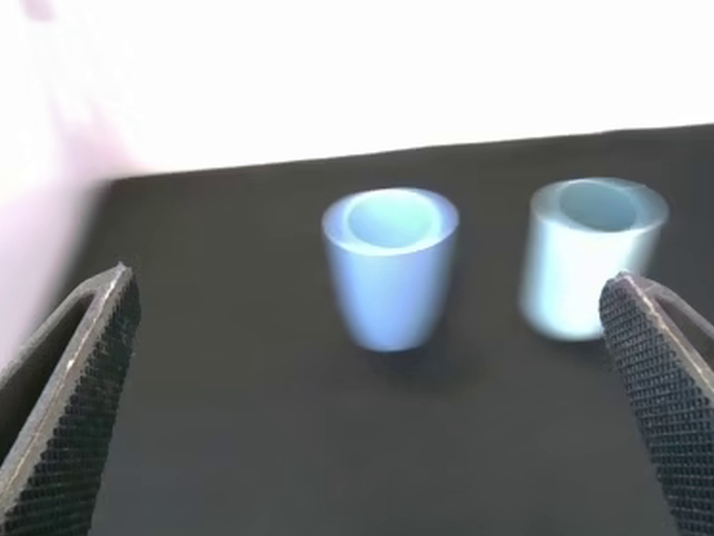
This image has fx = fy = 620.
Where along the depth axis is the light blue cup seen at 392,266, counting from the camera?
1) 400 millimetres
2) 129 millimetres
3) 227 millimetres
1
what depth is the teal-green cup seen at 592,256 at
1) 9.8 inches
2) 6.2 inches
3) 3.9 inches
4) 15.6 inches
4
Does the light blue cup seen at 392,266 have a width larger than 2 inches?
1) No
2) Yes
2
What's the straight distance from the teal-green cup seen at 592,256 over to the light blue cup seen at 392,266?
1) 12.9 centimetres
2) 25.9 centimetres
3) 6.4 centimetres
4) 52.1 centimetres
1
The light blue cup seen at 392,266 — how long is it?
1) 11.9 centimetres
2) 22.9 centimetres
1
